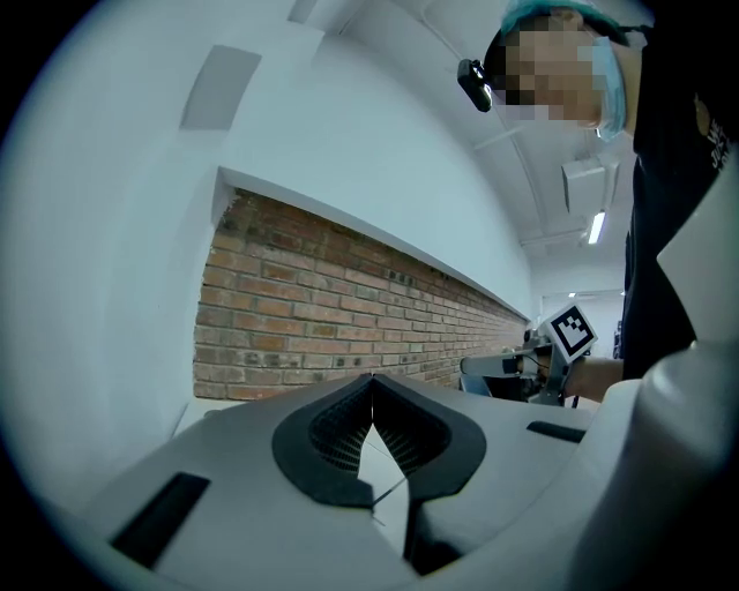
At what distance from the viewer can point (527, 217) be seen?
2245 mm

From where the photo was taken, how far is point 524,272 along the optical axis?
2710 millimetres

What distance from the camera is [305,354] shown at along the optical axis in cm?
58.3

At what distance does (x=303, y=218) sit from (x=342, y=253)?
20.4 cm

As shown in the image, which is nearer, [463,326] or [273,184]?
[273,184]

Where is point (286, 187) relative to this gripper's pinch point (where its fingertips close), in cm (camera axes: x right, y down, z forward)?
(-24.6, -35.2, 32.2)

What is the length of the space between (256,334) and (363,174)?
67.6 cm

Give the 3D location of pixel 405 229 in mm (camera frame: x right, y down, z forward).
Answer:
(152, -264, 709)

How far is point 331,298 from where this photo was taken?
66.2 cm

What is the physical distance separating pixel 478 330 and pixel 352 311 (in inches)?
53.57

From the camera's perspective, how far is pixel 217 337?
424 mm

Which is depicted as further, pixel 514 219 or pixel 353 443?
pixel 514 219

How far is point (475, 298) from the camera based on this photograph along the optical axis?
1442 mm

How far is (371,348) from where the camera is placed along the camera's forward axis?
29.53 inches

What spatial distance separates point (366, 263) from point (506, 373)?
65.6 centimetres

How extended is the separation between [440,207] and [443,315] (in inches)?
26.81

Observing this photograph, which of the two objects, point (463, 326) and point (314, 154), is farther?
point (463, 326)

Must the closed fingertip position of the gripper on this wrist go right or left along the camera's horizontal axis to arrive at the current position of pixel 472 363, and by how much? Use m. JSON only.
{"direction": "right", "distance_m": 0.143}

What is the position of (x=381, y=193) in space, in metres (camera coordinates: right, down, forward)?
(0.047, -0.390, 0.640)

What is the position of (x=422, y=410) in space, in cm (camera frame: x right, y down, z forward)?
(2.3, 5.2, 6.5)

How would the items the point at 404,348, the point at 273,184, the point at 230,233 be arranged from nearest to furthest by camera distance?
the point at 273,184 → the point at 230,233 → the point at 404,348

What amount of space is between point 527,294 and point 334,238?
12.803 feet

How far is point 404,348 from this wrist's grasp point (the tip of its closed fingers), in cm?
81.8

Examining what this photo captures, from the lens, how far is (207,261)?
0.419 m

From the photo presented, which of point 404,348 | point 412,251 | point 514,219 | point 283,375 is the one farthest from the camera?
point 514,219

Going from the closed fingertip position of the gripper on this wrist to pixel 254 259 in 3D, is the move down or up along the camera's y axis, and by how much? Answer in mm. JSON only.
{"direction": "up", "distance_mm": 159}

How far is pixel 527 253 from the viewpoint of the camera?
10.129 feet
